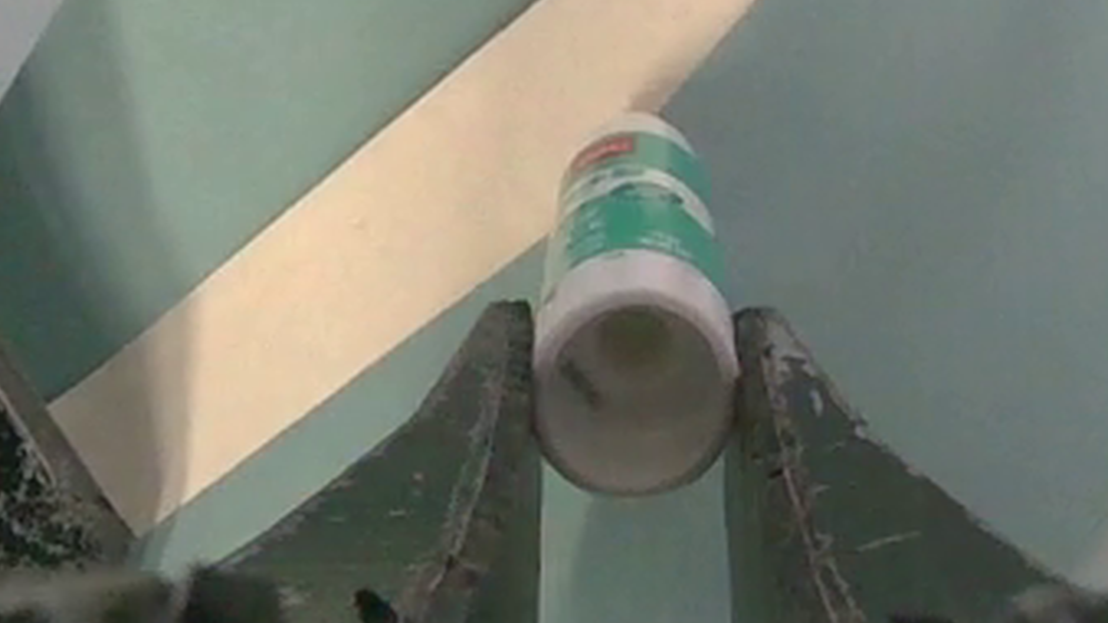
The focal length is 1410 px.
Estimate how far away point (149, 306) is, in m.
0.208
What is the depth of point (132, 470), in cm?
19.6
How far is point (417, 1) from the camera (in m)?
0.232
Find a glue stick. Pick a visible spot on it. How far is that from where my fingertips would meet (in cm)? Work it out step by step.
Where the fingertips would meet: pixel (639, 346), depth ≈ 14.9 cm
Glue stick: pixel (637, 349), depth ≈ 12.6 cm
Ahead = object depth − fingertip depth = 12.6 − 14.9 = -2.3 cm
Right of the fingertips ≈ 0.0 cm
Down from the fingertips ≈ -0.2 cm
Distance = √(ahead² + right² + down²) = √((-2.3)² + 0.0² + (-0.2)²) = 2.3 cm
